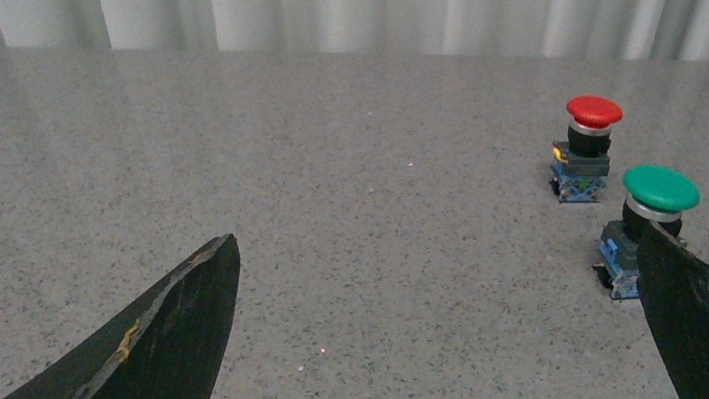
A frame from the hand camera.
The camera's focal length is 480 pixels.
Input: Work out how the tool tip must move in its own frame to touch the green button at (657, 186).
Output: It's 14.1 centimeters right, 8.1 centimeters down and 13.8 centimeters forward.
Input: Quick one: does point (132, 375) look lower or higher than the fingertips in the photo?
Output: Point (132, 375) is lower in the photo.
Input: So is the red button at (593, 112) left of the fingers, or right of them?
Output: I'd say right.
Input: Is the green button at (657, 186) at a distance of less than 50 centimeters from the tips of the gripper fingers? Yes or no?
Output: yes
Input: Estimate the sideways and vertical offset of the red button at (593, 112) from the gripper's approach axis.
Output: Aligning the claw with the red button at (593, 112) in the tool frame takes 13.8 centimeters right and 8.0 centimeters down.
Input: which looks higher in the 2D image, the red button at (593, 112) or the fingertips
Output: In the 2D image, the red button at (593, 112) appears higher than the fingertips.
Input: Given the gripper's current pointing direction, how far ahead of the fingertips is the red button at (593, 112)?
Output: The red button at (593, 112) is 22.6 centimeters ahead.
